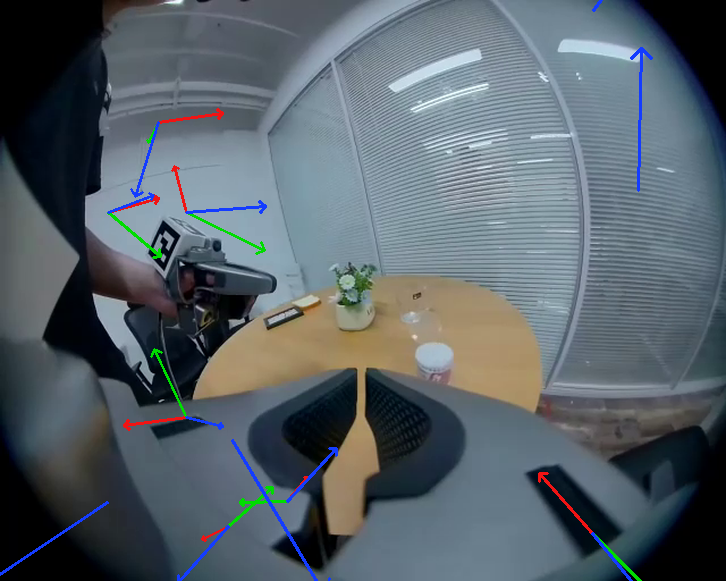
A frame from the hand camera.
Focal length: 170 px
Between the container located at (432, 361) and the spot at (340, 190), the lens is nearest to the container located at (432, 361).
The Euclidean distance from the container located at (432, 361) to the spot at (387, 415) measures 6.6 in.
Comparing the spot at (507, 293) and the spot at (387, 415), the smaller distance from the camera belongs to the spot at (387, 415).
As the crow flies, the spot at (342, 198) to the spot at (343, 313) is 37.9 in.
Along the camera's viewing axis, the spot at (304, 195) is 53.2 in out.
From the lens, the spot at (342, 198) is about 44.3 in away.
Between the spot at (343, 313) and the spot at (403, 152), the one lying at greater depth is the spot at (403, 152).
